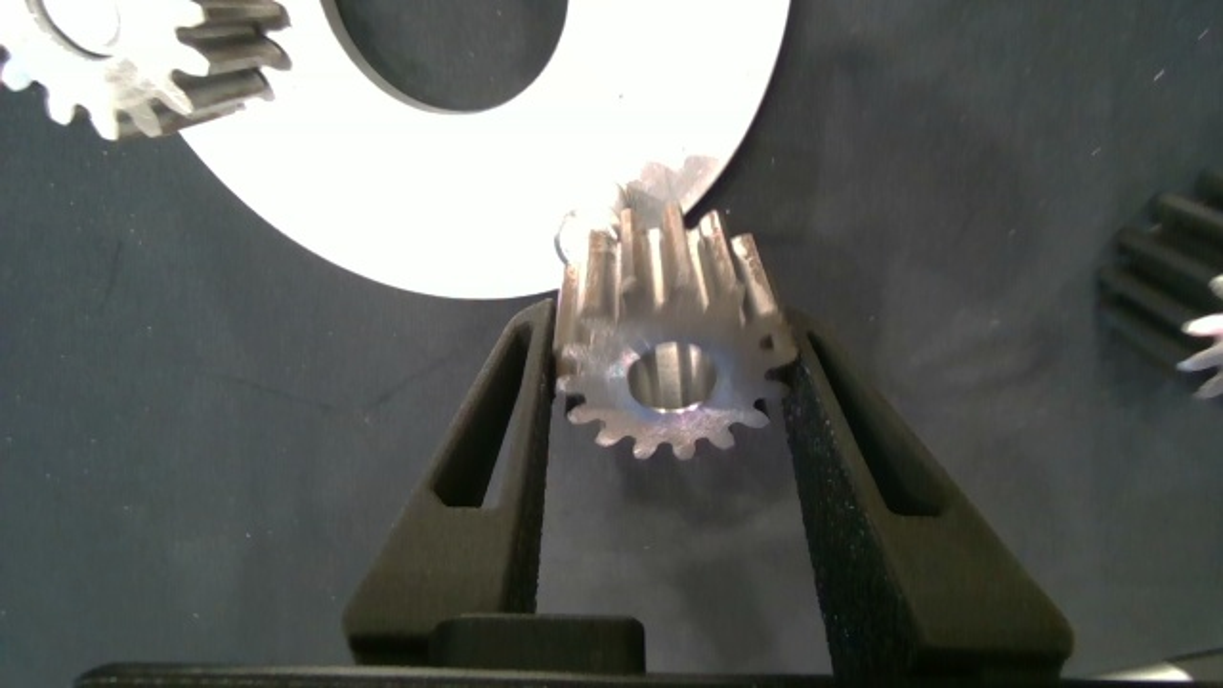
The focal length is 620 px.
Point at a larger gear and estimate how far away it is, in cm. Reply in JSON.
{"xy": [673, 335], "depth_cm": 10.0}
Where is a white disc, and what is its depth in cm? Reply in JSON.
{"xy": [427, 193], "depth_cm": 14.5}
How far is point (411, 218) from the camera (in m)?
0.148
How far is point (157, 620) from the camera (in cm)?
23.1
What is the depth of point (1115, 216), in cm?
14.9
